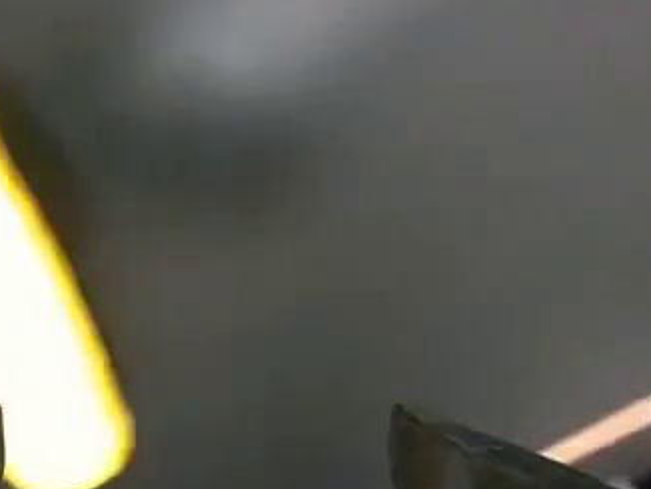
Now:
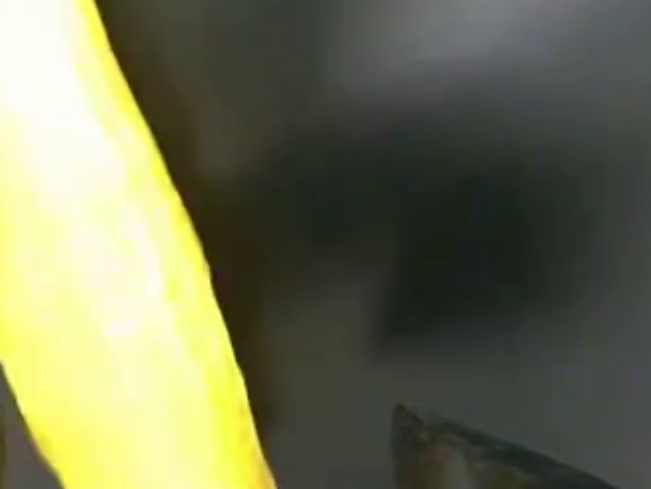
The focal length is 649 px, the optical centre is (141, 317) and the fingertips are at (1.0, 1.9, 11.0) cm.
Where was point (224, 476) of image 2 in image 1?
[98, 415]
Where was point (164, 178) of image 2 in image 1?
[45, 226]
